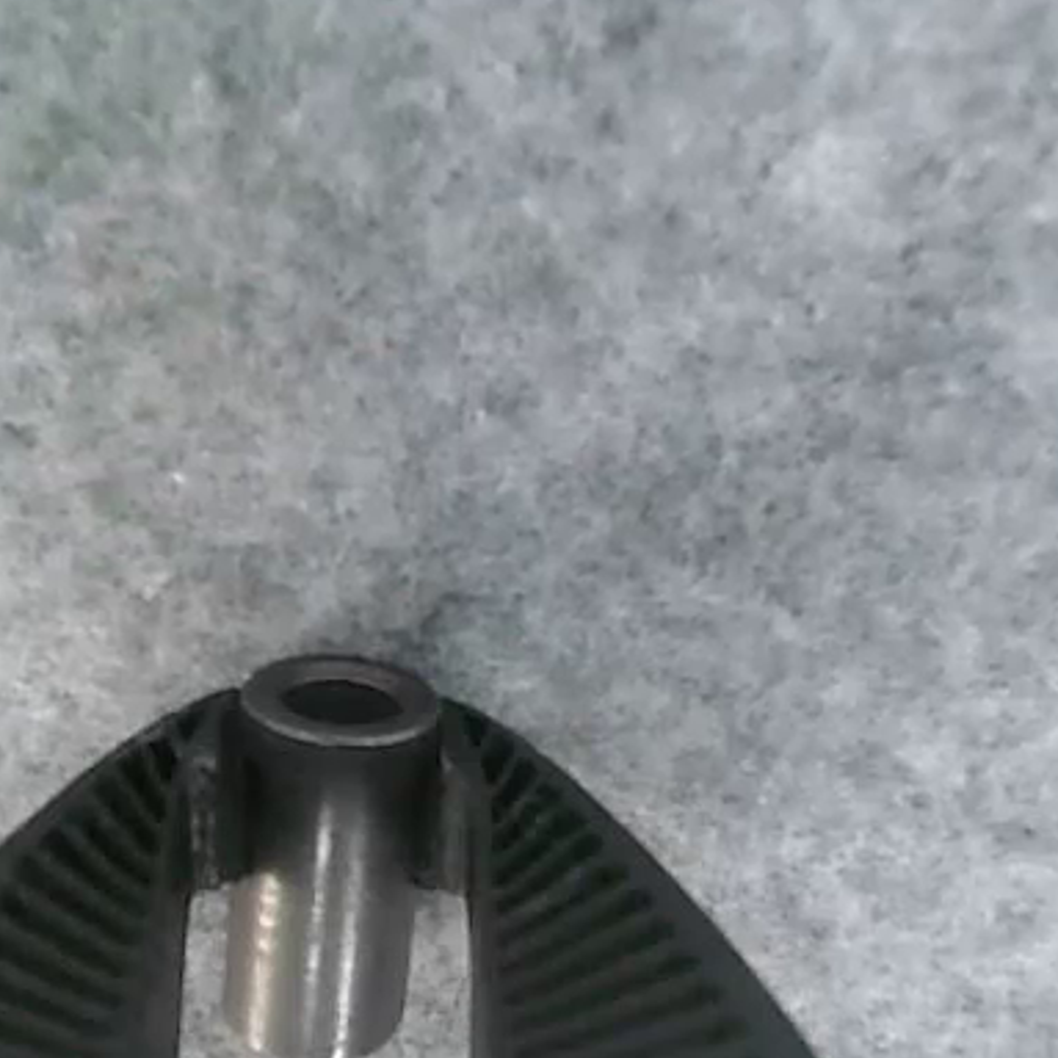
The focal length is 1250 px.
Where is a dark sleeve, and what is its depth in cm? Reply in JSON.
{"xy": [327, 879], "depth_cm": 11.2}
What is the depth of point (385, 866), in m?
0.113
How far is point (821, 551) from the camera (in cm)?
11.5
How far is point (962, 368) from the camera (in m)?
0.109
